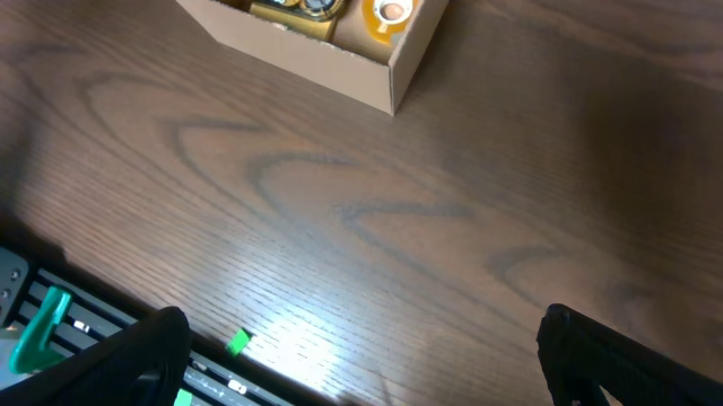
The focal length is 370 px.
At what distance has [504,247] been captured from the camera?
1.026ft

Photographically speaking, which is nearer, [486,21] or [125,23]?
[486,21]

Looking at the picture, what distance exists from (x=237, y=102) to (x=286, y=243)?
14.4 centimetres

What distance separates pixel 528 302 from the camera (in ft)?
1.005

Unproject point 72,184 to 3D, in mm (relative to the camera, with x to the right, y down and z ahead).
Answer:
(-286, -17, 363)

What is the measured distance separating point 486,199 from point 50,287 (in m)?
0.407

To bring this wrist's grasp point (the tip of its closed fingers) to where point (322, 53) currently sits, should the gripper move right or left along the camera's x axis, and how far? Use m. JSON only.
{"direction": "left", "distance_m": 0.025}

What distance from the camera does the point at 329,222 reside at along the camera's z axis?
0.331 meters

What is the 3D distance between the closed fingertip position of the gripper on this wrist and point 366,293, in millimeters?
232

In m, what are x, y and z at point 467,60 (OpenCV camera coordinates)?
(0.099, -0.128, 0.331)

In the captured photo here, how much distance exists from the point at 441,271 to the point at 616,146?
0.184 meters

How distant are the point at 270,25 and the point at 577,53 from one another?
264mm

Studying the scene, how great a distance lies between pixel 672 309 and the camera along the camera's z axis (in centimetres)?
29.4

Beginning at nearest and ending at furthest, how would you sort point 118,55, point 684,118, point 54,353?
point 684,118 → point 54,353 → point 118,55

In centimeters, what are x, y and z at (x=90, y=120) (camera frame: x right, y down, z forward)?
(-27.1, -8.3, 36.8)

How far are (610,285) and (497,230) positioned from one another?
0.101 meters

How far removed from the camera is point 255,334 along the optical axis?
1.080 feet

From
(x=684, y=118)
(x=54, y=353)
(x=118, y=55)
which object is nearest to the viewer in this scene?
(x=684, y=118)

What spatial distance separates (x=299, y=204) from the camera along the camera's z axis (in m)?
0.336

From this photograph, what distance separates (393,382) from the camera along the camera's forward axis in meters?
0.312

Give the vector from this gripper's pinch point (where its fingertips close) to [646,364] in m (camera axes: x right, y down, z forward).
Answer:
(0.051, -0.006, -0.031)

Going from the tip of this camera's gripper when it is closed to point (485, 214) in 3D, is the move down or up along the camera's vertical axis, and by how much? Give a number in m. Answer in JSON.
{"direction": "up", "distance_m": 0.023}

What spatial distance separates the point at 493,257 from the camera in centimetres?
31.3

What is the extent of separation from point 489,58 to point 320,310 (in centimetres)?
27.3

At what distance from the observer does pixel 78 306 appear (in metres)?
0.330

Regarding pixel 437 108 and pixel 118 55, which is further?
pixel 118 55
